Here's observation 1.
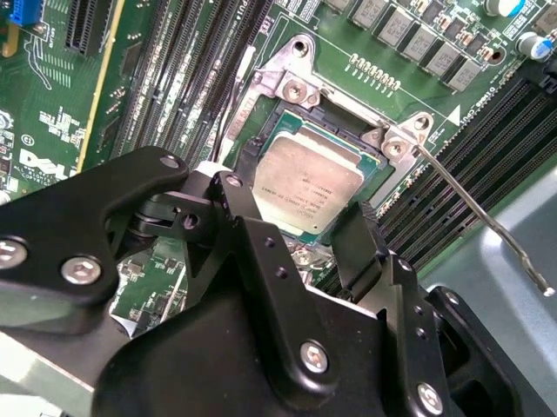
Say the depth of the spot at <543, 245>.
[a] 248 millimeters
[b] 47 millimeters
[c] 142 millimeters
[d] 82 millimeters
c
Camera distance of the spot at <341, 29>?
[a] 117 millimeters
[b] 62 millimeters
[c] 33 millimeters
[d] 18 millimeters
a
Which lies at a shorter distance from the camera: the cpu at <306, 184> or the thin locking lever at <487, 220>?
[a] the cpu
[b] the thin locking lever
b
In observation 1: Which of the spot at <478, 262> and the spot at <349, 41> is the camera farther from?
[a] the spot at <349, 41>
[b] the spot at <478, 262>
b
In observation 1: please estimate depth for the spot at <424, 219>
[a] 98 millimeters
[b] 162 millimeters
b
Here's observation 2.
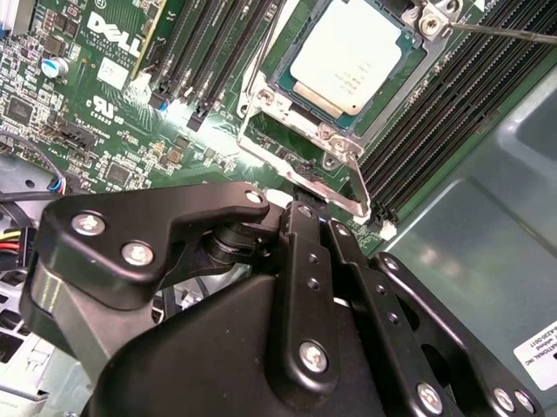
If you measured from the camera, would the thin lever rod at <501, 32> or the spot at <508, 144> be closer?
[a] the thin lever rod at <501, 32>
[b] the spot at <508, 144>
a
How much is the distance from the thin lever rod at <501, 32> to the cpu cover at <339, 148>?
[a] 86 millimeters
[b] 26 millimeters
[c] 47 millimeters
a
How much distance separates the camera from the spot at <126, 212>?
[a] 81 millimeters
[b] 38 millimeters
a
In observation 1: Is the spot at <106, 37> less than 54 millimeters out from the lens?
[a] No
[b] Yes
a
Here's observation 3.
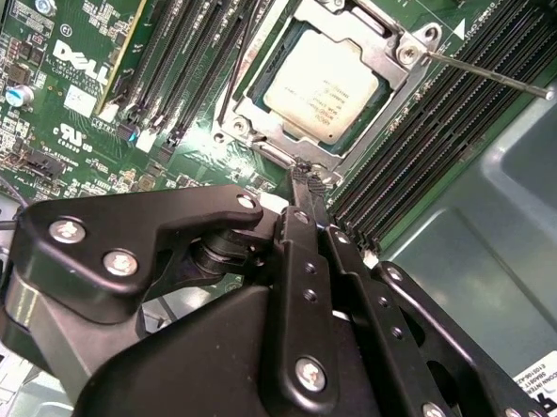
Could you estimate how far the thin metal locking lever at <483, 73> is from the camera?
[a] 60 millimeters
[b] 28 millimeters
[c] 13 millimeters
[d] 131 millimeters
d
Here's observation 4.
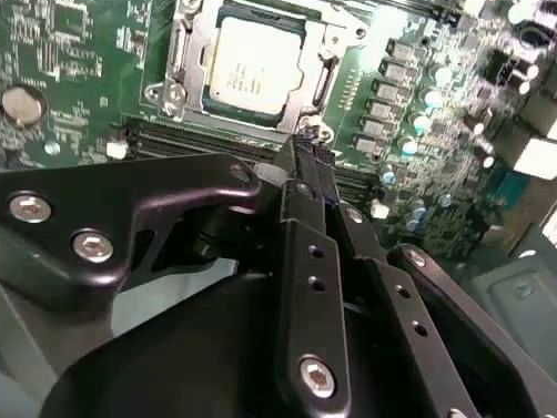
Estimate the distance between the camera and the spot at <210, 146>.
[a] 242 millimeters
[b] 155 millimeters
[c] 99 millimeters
a
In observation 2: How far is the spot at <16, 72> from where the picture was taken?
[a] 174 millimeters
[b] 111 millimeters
a
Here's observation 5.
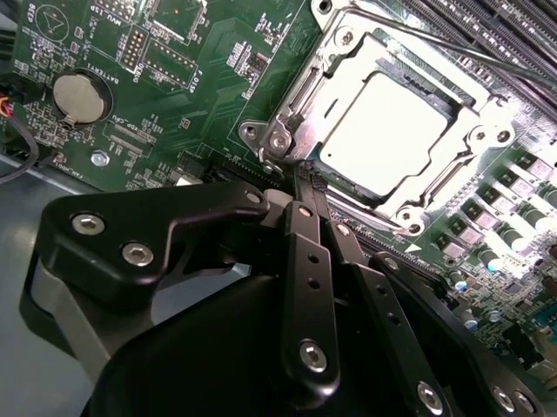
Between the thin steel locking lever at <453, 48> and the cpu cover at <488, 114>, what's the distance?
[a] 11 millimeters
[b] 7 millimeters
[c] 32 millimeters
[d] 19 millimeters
c
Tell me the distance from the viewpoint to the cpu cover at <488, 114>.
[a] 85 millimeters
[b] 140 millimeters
b
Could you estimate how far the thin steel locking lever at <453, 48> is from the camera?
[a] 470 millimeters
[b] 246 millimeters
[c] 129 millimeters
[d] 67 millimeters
c
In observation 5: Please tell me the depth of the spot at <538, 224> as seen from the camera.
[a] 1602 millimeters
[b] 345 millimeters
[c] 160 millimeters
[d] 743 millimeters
c
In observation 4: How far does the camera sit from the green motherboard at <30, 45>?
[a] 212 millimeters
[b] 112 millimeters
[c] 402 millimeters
a
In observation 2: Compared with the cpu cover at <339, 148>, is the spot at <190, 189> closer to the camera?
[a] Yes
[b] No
a
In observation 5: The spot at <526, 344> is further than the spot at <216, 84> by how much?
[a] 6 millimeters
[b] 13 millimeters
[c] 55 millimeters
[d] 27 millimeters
c
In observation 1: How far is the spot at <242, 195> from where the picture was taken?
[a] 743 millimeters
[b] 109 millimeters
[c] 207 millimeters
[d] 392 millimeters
b
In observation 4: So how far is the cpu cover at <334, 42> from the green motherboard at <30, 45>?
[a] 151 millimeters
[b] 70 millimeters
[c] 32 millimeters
a
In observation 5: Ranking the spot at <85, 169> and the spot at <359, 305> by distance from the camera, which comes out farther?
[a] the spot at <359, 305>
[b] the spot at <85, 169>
b
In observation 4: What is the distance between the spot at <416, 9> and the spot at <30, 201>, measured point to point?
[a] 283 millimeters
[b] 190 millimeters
b
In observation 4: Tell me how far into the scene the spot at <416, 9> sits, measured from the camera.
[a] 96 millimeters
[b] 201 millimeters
b
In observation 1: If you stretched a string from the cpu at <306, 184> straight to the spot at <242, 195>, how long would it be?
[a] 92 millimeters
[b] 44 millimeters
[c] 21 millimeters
b
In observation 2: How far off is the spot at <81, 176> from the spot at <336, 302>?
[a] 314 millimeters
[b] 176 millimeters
b
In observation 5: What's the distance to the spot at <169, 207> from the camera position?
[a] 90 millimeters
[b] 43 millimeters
a
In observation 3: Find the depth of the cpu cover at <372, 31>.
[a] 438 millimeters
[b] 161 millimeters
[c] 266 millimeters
b
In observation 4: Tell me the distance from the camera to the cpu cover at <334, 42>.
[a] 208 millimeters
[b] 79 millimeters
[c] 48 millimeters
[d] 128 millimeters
a
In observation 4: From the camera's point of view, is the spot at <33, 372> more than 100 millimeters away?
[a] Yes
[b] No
b
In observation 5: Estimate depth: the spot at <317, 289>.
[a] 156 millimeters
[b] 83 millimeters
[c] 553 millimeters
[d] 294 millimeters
b
